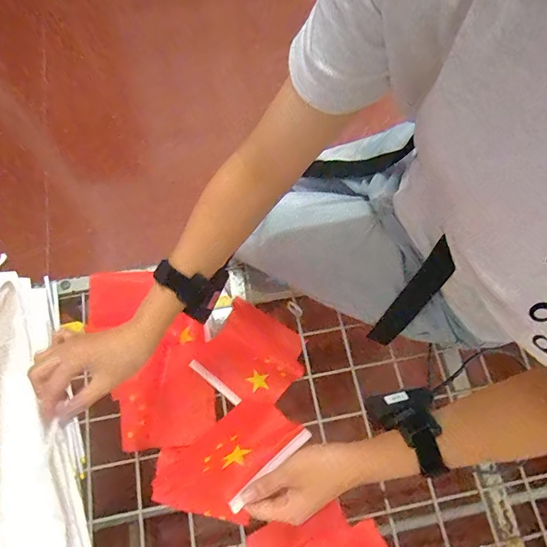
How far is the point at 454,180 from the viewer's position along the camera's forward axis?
1.003ft

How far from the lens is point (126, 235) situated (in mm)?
1181

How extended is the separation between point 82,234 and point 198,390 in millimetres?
779

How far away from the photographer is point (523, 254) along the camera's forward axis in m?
0.253

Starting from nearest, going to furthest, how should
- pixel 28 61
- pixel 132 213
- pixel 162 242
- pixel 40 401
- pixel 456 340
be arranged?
pixel 40 401 < pixel 456 340 < pixel 28 61 < pixel 132 213 < pixel 162 242

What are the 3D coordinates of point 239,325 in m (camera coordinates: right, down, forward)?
(-0.052, 0.079, 0.586)

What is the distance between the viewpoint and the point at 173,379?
546 mm

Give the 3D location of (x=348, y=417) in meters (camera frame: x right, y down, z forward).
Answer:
(0.108, 0.206, 0.549)

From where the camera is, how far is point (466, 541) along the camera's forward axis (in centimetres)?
49.9

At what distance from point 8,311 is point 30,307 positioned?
3.7 cm

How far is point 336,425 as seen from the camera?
548mm

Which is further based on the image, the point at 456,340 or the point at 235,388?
the point at 235,388

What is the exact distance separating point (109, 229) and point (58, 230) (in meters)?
0.135

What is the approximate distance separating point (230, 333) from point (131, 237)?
75.3cm

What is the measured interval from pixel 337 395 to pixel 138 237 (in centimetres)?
87.8

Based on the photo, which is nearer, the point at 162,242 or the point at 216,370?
the point at 216,370

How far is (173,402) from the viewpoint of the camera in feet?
1.771

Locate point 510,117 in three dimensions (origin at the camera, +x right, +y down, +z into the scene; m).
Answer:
(0.131, -0.087, 0.212)

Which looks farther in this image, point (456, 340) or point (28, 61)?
point (28, 61)

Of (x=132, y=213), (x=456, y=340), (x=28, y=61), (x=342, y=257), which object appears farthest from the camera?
(x=132, y=213)

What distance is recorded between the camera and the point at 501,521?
508mm

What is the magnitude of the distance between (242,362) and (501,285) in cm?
37.8

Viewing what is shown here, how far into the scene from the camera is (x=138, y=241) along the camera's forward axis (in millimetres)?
1223
